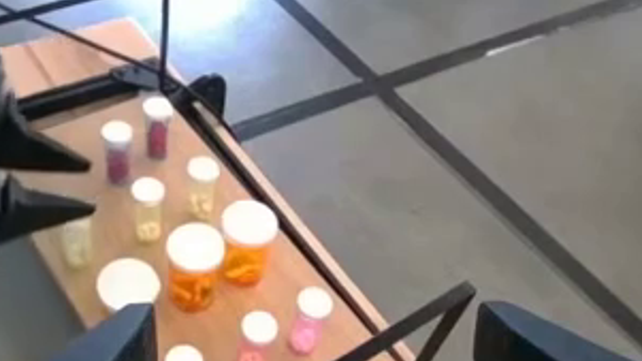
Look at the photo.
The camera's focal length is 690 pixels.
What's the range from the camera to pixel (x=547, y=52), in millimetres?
It's 2671 millimetres away.

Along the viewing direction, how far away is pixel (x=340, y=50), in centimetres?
Depth: 245.6 centimetres.

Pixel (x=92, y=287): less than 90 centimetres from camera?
Yes

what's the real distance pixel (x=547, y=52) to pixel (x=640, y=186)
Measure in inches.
roughly 27.0 inches

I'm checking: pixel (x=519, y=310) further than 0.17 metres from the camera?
No

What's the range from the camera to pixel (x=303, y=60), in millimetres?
Maybe 2379 millimetres.

